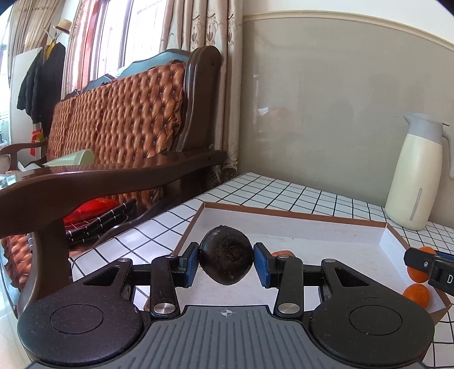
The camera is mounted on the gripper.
### What's the distance from my viewpoint to the shallow white box (metres)?
0.326 metres

### The dark brown round fruit: how wide (metres)?
0.039 metres

### How far is the shallow white box at pixel (284, 224) to the dark brown round fruit at pixel (226, 254) (metres)?
0.211 metres

### Estimate the camera's range to the wooden sofa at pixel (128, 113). Report lengths in metres.
0.654 metres

